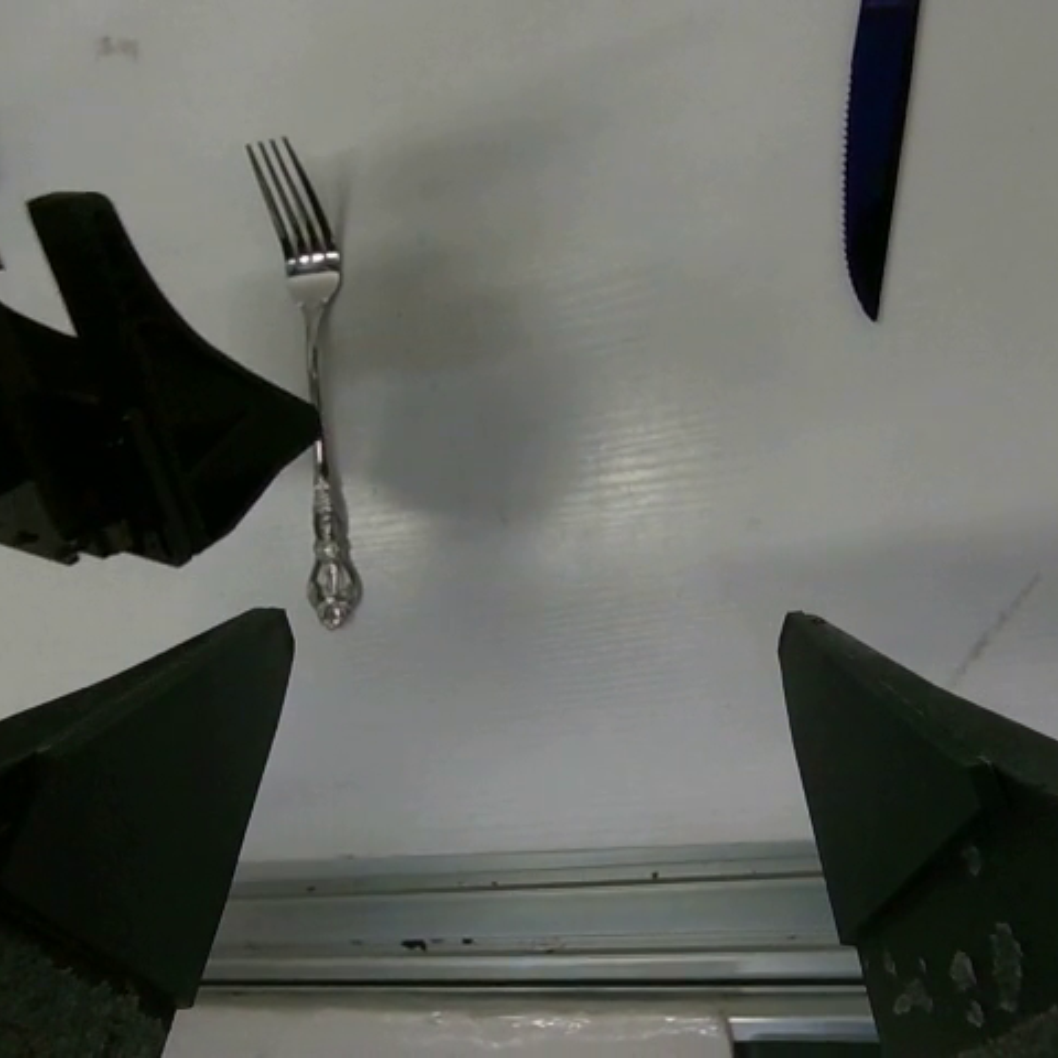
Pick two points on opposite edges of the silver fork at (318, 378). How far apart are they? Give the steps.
True size ≈ 20.8 cm
Endpoints: (285, 139), (351, 615)
Size in the image = √((351 - 285)² + (615 - 139)²) = 481 px
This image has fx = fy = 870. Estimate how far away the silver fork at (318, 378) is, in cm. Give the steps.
Depth = focal length · true size / size in the image = 870 · 20.8 / 481 = 37.6 cm
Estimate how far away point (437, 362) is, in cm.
35.5
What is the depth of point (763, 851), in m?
0.325
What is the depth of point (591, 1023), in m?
0.346
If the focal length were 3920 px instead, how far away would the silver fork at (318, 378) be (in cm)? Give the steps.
Depth = focal length · true size / size in the image = 3920 · 20.8 / 481 = 169.5 cm
